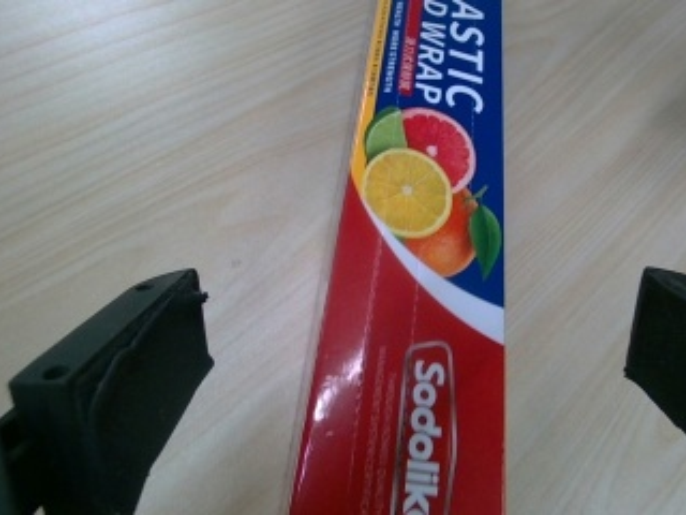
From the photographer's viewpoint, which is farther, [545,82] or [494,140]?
[545,82]

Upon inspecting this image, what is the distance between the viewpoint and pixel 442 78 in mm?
164

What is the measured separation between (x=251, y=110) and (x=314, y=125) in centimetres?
2.9

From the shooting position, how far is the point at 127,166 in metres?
0.194

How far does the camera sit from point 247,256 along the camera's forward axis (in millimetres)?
184

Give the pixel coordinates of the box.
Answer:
(421, 299)

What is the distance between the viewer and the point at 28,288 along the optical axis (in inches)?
6.67

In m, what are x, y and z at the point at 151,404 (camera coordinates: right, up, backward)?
(-0.030, -0.023, -0.075)

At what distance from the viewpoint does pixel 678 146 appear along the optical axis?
0.244 m

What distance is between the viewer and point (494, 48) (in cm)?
17.6

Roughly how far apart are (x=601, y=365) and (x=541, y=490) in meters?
0.057

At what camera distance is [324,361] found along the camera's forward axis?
4.78 inches

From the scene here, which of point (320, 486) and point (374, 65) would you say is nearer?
point (320, 486)

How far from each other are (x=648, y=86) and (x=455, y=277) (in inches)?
8.76

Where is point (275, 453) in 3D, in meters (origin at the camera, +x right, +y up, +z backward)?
(-0.022, -0.065, -0.156)

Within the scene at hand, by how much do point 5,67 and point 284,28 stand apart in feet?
0.405

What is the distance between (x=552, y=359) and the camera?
18.3cm
